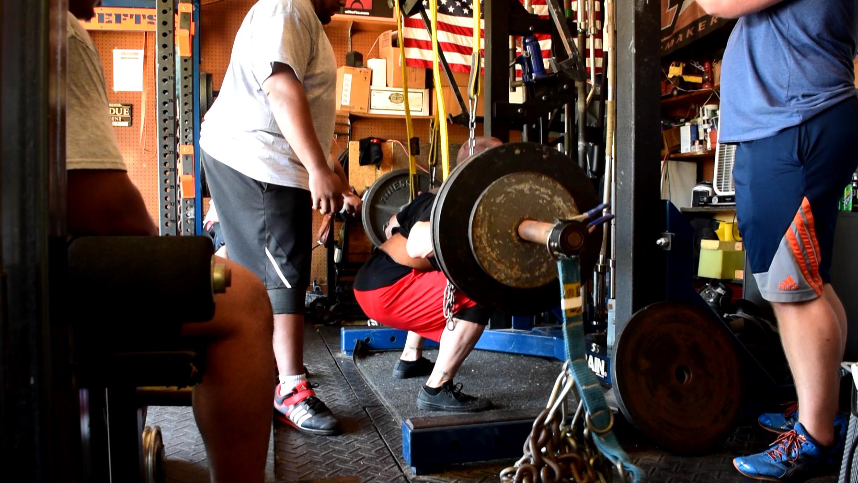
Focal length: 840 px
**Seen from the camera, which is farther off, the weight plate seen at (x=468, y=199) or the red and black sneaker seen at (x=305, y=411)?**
red and black sneaker

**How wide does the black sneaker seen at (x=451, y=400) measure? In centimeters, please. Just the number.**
10.2

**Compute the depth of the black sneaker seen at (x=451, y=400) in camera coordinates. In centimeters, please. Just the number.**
302.3

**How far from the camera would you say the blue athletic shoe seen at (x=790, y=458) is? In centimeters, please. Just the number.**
241.2

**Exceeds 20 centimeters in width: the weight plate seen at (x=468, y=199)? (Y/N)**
Y

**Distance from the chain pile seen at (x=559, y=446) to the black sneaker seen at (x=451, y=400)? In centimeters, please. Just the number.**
114.0

